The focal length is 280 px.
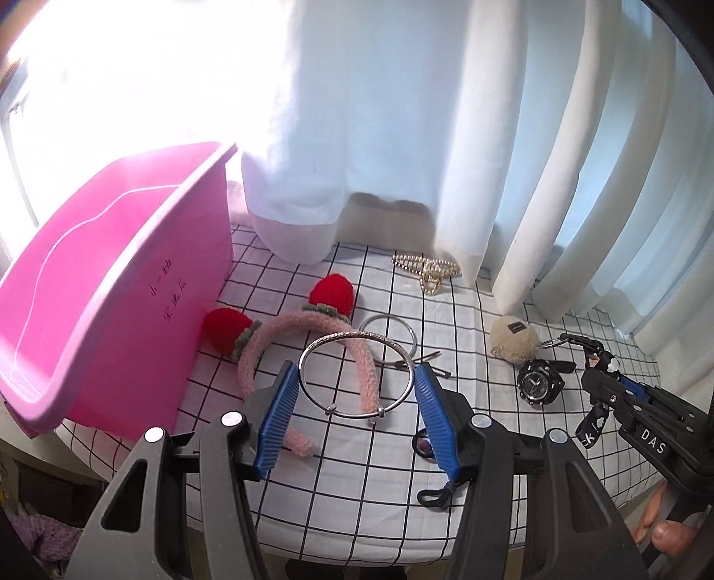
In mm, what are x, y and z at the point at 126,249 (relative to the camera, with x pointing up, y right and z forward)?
(33, -156, 134)

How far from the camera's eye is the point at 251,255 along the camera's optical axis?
0.404 metres

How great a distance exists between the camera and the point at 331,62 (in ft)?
0.671

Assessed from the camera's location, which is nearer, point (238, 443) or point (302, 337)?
point (238, 443)

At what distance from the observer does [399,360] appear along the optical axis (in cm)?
32.3

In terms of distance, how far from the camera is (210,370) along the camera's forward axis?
0.919 ft

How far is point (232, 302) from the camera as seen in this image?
1.132 ft

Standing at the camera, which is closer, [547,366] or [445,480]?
[445,480]

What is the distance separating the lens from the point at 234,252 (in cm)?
40.3

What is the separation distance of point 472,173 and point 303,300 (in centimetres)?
26.8

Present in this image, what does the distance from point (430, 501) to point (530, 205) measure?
35.2cm

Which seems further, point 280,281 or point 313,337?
point 280,281

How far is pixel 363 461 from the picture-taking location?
0.242 m

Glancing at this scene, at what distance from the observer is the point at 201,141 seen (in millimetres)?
268

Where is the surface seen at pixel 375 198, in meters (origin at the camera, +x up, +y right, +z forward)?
(0.151, 0.027, 0.396)

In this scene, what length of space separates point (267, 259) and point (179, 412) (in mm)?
255

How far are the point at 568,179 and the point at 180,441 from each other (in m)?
0.360

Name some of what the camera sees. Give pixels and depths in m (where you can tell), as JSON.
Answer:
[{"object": "pink tub", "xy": [107, 285]}, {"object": "checked cloth", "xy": [357, 504], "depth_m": 0.212}, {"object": "silver bangle", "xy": [356, 377]}]
